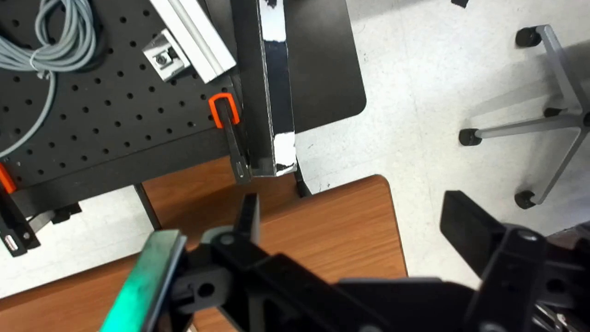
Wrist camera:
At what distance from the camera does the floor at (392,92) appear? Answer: 46.3 inches.
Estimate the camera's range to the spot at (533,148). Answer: 51.3 inches.
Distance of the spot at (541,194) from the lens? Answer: 50.3 inches.
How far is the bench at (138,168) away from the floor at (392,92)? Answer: 37.7 inches.
